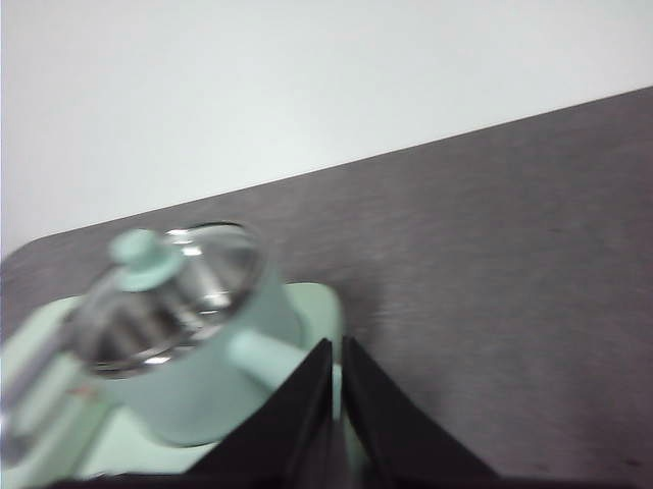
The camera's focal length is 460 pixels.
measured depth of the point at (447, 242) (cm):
50.8
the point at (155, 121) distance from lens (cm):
79.4
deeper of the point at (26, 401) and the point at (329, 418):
point at (26, 401)
